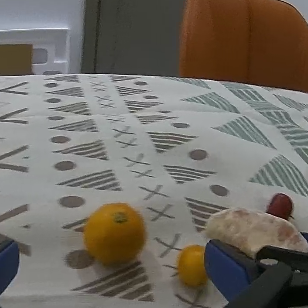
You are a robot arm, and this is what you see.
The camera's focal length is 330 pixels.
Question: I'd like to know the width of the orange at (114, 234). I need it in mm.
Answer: About 38 millimeters, judging by the image.

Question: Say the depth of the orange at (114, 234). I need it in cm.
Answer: Roughly 18.6 centimeters from the viewpoint.

